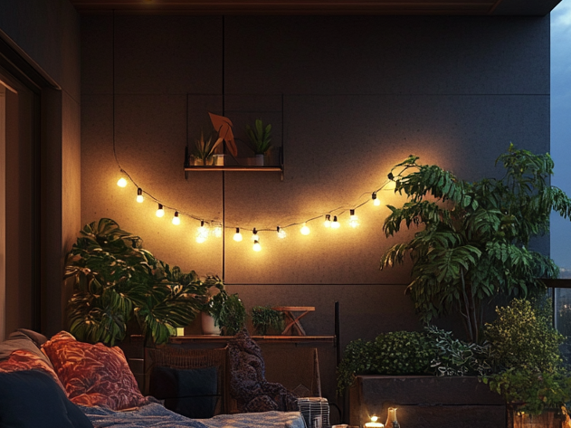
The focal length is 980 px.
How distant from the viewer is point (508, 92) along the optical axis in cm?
765

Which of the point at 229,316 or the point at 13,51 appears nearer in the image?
the point at 13,51

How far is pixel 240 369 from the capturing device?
19.8ft

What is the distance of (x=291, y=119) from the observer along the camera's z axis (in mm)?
7634

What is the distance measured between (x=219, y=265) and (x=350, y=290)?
1.04m

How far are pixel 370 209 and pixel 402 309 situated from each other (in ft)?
2.68

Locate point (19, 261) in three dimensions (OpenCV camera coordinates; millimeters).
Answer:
(-1697, 307, 6225)

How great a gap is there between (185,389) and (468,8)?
11.9 ft

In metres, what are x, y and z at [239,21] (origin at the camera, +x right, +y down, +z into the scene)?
(-0.35, -1.48, 7.61)

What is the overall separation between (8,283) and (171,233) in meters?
1.85

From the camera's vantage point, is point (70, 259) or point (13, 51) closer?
point (13, 51)

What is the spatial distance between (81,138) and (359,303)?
249 cm

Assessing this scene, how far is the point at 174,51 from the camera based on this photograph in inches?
300

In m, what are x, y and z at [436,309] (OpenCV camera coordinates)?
(1.12, 0.70, 7.21)

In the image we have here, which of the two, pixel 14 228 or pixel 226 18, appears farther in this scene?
pixel 226 18

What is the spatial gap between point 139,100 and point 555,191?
3.19 metres

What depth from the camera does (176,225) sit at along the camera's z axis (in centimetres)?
758

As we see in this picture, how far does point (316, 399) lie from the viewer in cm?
582

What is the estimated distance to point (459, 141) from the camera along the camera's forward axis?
25.0 ft

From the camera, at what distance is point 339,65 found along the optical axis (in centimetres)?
764

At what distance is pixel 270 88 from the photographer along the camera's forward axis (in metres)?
7.62
